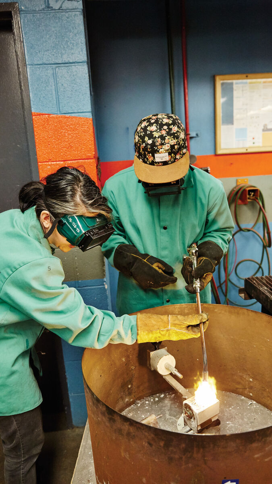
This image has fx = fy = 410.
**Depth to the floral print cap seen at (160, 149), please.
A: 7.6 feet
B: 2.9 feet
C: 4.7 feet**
C

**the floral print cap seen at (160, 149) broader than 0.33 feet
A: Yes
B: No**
A

